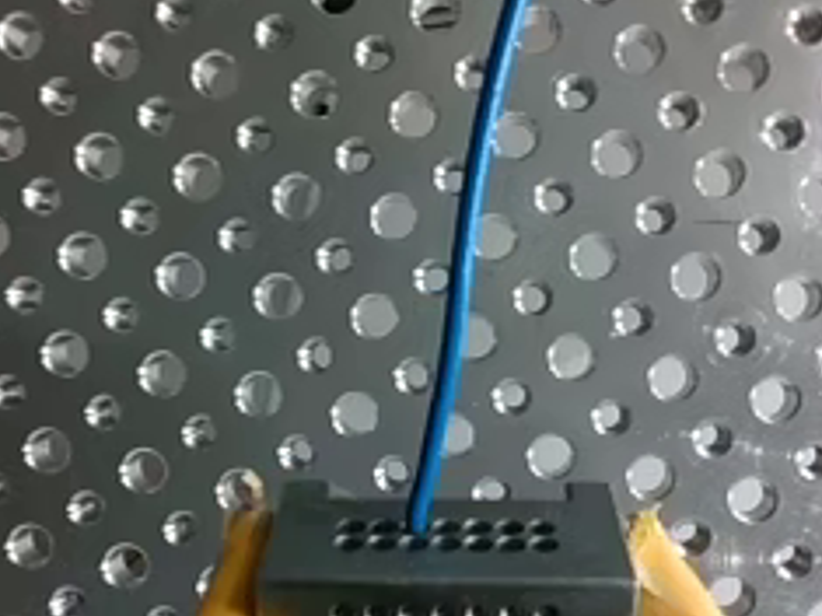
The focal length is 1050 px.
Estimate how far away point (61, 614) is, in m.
0.217
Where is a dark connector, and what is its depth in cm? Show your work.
Pixel: (445, 589)
Endpoints: (260, 569), (634, 574)
Span in pixels = √((634 − 260)² + (574 − 569)²) = 374 px
Real span ≈ 4.1 cm
Distance from the camera = focal length × real span / span in pixels = 1050 × 4.1 / 374 = 11.5 cm
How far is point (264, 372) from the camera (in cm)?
21.1
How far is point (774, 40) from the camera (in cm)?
20.2
